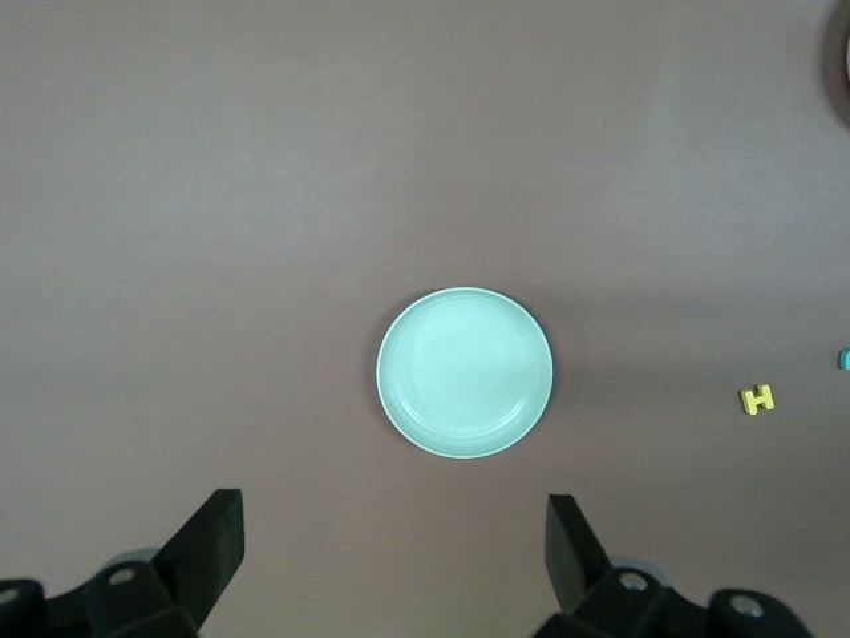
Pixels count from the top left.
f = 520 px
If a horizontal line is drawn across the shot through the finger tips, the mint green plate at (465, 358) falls above it.
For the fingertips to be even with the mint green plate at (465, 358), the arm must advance 440 millimeters.
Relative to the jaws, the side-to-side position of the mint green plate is 52 millimeters to the right.
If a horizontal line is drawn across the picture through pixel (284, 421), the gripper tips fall below it.
